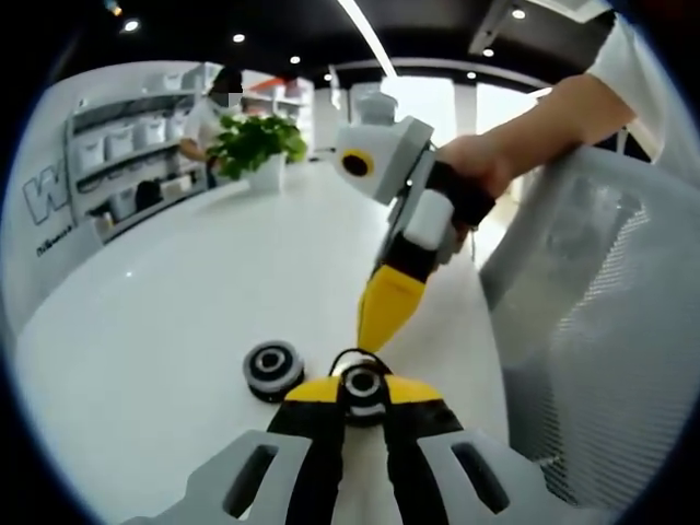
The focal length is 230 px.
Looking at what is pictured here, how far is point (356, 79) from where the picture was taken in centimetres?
390.6

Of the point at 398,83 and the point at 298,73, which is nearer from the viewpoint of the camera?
the point at 298,73

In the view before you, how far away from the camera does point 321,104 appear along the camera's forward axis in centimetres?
411.8

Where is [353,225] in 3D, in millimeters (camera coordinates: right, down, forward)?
(-6, -74, 393)

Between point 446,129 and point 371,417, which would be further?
point 446,129

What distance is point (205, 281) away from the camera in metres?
0.26

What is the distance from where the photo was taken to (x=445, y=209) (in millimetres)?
123

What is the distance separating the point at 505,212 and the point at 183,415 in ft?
12.42

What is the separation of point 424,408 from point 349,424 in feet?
0.21

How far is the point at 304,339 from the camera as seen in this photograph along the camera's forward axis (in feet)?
0.59

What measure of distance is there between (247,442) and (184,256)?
0.40 meters

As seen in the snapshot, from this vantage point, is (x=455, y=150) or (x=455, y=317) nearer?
(x=455, y=150)

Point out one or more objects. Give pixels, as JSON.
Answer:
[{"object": "rubber ring", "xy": [348, 356]}]

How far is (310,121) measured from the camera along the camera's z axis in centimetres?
396.6

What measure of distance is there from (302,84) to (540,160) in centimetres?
492.9

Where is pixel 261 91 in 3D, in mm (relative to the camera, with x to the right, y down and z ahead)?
(-1433, -2676, 2525)

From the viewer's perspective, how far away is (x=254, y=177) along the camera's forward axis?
707mm

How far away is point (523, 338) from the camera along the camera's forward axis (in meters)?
0.17
